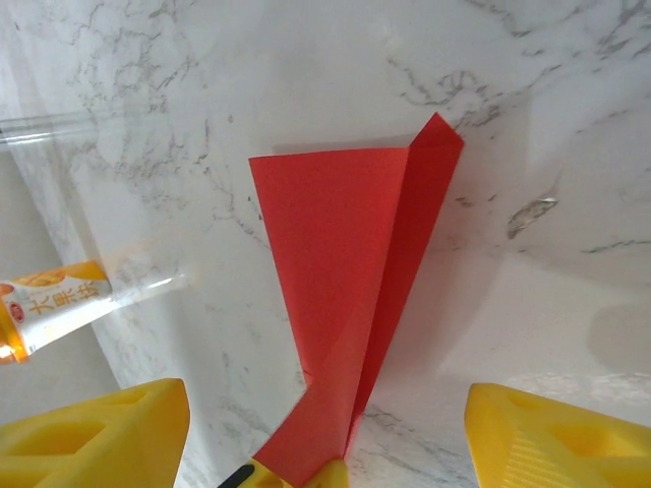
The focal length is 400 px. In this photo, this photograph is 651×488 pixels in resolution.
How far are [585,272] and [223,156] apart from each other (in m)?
0.15

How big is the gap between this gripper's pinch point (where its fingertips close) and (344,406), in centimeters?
7.0

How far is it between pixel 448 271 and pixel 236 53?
11.6 cm

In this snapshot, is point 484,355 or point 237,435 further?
point 237,435

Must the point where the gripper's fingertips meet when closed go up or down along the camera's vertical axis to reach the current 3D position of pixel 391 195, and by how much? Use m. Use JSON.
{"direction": "up", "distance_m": 0.052}

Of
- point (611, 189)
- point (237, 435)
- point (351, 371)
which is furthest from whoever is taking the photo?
point (237, 435)

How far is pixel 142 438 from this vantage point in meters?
0.07

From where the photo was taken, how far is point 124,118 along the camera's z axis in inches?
10.11

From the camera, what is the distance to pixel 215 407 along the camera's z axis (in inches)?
12.71

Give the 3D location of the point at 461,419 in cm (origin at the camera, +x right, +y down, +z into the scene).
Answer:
(4.7, 5.9, 13.7)

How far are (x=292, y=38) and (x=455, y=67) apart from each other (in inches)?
2.39

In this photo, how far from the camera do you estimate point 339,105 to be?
129 millimetres

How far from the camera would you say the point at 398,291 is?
0.436 feet

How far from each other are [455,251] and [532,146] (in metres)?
0.04

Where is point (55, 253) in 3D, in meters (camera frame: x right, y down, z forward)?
(-0.463, 0.011, 0.681)

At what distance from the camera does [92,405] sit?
0.249ft

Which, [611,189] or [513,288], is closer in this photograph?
[611,189]

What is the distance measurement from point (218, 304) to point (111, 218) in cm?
17.0

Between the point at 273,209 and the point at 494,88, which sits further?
the point at 273,209

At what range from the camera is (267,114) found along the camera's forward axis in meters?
0.15

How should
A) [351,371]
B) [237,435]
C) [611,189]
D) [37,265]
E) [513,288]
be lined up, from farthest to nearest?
[37,265] → [237,435] → [351,371] → [513,288] → [611,189]

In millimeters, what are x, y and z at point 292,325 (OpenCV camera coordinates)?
(-15, 36, 185)

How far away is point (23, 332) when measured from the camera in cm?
37.4

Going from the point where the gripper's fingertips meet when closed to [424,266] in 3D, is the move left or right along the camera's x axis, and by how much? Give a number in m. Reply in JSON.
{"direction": "right", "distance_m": 0.031}

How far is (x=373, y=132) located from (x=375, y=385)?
0.332ft

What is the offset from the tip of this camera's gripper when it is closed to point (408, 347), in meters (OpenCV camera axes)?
(0.029, 0.000, 0.050)

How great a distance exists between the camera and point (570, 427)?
6.9cm
